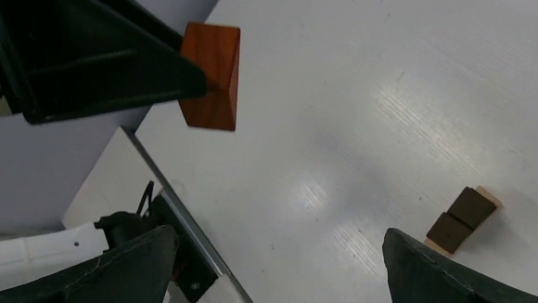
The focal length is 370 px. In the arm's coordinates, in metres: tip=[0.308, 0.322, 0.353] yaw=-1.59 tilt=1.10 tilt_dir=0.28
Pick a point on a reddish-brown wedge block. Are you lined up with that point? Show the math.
Reddish-brown wedge block: pixel (211, 46)
Where the gripper would land if it went straight down: (430, 240)
Gap right in the image ≈ -0.048 m
Gap up in the image ≈ 0.100 m
Image right, in the arm's axes = (cos(yaw), sin(yaw)) = (cos(-1.59), sin(-1.59)) = (-0.019, -1.000)
Image up, in the arm's axes = (-sin(yaw), cos(yaw)) = (1.000, -0.019)
Move = gap right × image right + gap up × image up = -0.048 × (-0.019, -1.000) + 0.100 × (1.000, -0.019) = (0.101, 0.046) m
New position = tip + move = (0.308, 0.322) + (0.101, 0.046) = (0.409, 0.368) m
Distance to move = √(0.101² + 0.046²) = 0.111 m
Lined up (within 0.02 m)? 0.111 ≥ 0.02, so no
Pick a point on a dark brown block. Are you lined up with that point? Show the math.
Dark brown block: pixel (449, 232)
Where the gripper would land if it went straight down: (430, 240)
Gap right in the image ≈ 0.033 m
Gap up in the image ≈ 0.007 m
Image right, in the arm's axes = (cos(yaw), sin(yaw)) = (cos(-1.59), sin(-1.59)) = (-0.019, -1.000)
Image up, in the arm's axes = (-sin(yaw), cos(yaw)) = (1.000, -0.019)
Move = gap right × image right + gap up × image up = 0.033 × (-0.019, -1.000) + 0.007 × (1.000, -0.019) = (0.006, -0.033) m
New position = tip + move = (0.308, 0.322) + (0.006, -0.033) = (0.314, 0.289) m
Distance to move = √(0.006² + (-0.033)²) = 0.034 m
Lined up (within 0.02 m)? 0.034 ≥ 0.02, so no
